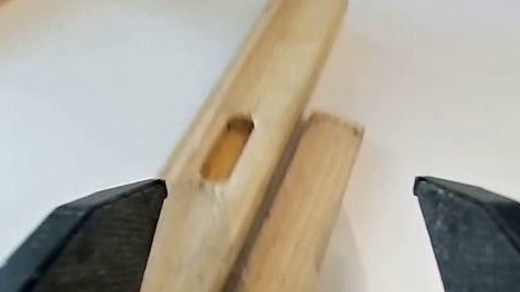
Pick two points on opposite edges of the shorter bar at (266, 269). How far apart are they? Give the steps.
True span ≈ 2.3 cm
Opposite edges: (240, 258), (312, 289)
Span in the image = √((312 − 240)² + (289 − 258)²) = 78 px
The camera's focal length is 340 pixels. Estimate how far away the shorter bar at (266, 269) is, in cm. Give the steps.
Depth = focal length × true span / span in the image = 340 × 2.3 / 78 = 10.0 cm
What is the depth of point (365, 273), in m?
0.121
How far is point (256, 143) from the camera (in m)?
0.115
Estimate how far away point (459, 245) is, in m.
0.078
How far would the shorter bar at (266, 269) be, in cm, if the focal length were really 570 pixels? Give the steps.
Depth = focal length × true span / span in the image = 570 × 2.3 / 78 = 16.8 cm
